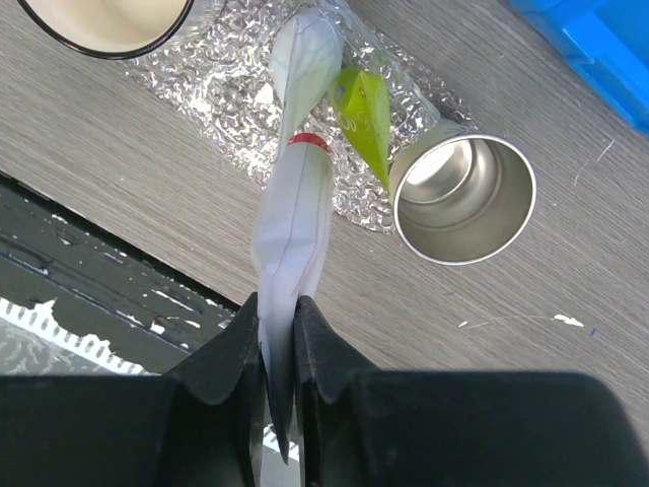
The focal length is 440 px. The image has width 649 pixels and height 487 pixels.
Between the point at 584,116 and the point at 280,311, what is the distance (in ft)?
0.970

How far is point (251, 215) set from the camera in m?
0.342

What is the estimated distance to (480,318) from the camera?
393 mm

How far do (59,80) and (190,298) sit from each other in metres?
0.194

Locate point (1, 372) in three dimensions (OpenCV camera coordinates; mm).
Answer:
(-317, 127, 400)

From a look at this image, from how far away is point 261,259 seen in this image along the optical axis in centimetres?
13.4

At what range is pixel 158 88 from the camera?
0.971ft

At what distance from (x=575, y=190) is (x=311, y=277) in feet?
0.929

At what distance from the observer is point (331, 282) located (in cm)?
37.2

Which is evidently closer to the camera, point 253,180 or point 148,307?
point 253,180

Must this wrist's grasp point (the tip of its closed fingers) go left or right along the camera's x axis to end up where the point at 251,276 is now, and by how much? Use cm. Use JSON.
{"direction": "left", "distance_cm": 4.6}

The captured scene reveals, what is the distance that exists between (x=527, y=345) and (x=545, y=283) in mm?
65

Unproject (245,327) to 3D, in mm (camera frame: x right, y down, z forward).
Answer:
(-19, 20, 106)

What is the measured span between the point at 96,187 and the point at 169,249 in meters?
0.074

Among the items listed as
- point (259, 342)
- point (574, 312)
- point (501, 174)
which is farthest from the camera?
point (574, 312)

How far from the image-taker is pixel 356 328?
0.394 metres

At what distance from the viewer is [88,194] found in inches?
12.93

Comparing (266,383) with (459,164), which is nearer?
(266,383)

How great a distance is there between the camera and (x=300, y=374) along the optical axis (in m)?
0.082

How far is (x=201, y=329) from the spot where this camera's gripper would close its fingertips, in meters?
0.265

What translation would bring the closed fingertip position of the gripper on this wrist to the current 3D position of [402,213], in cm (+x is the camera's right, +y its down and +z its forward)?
(6.7, -4.0, 15.3)

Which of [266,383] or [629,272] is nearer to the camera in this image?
[266,383]

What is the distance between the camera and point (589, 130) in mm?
323

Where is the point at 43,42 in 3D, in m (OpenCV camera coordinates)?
(-0.190, -0.136, 0.280)

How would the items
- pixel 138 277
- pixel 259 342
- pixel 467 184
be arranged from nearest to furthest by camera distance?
pixel 259 342, pixel 467 184, pixel 138 277

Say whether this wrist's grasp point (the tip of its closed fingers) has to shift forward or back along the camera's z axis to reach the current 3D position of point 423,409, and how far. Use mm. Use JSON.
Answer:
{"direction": "back", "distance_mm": 116}

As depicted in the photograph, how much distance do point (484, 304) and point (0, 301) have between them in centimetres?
42.5
